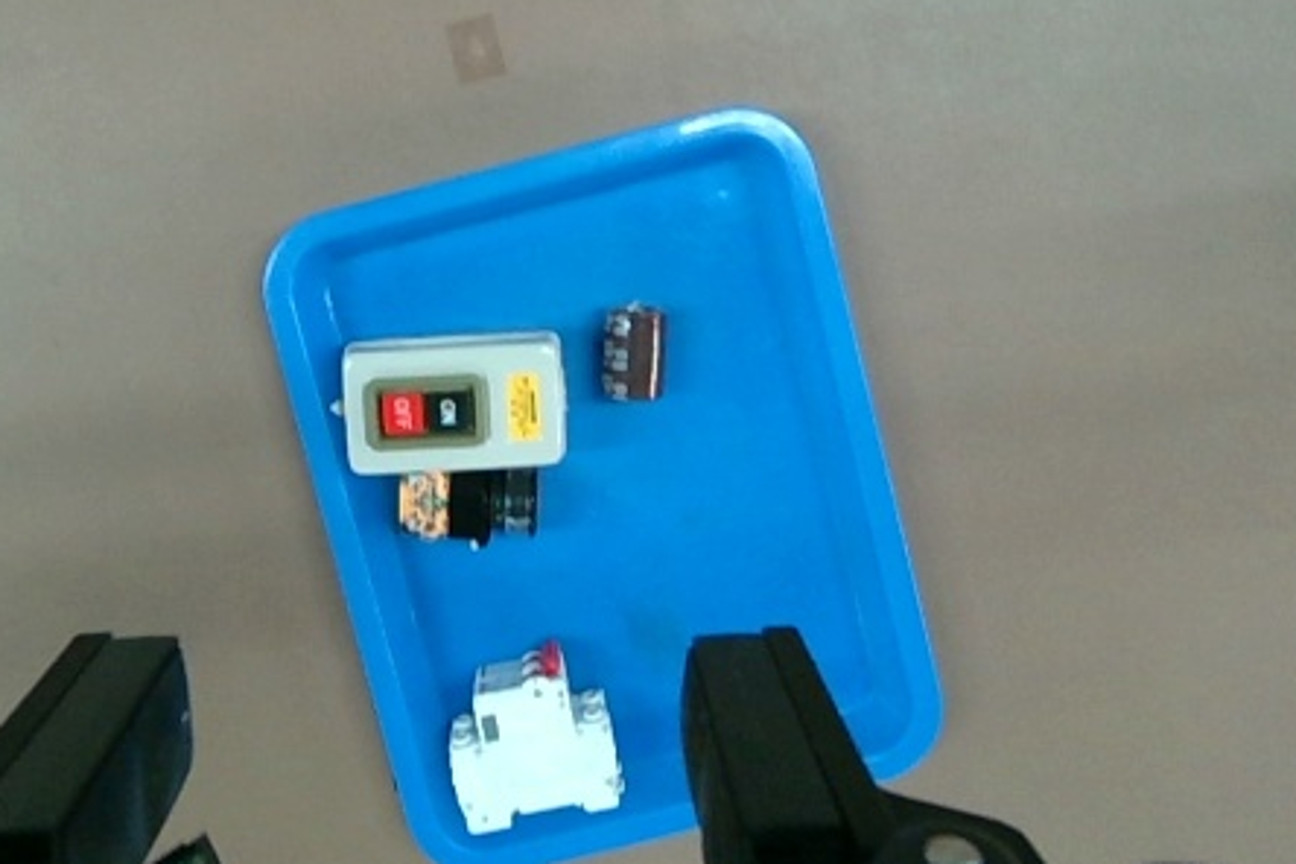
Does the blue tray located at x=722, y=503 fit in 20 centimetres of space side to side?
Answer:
no
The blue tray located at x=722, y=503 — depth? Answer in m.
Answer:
0.56
